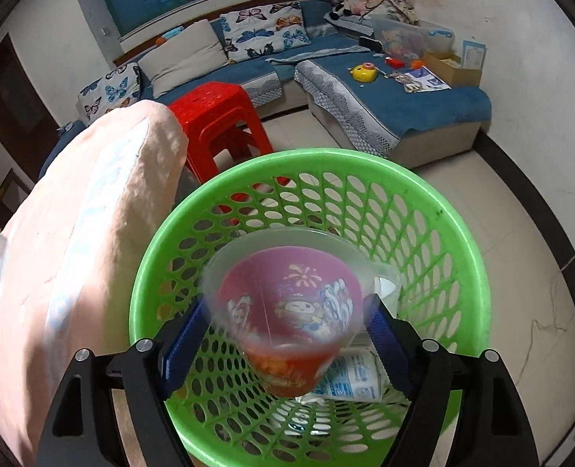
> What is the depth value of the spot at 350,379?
17.7 centimeters
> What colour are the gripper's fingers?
Black
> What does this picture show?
A black gripper holds a cup with cartoon pictures on it over a green plastic basket with some items inside, in a room with a red stool and blue-covered seating.
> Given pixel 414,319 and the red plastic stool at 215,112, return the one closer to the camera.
pixel 414,319
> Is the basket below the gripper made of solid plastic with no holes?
No, the basket's sides and bottom are full of holes.
